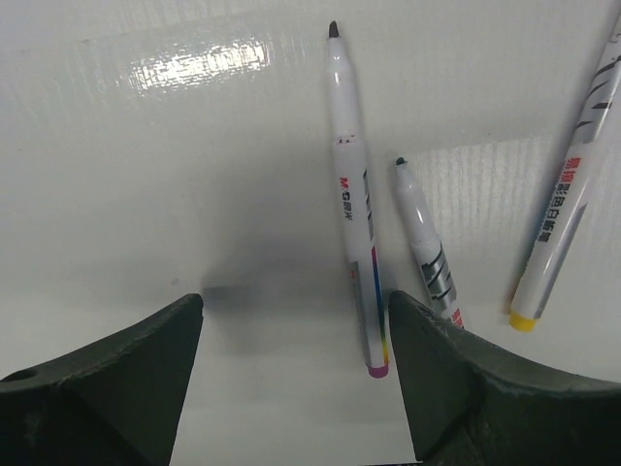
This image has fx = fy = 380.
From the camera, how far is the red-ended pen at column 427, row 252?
about 13.6 cm
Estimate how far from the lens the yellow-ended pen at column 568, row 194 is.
about 12.2 cm
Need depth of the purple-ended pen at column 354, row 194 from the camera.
about 12.8 cm
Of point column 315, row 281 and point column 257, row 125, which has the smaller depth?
point column 257, row 125
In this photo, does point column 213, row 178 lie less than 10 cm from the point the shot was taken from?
no
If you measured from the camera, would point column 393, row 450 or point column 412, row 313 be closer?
point column 412, row 313
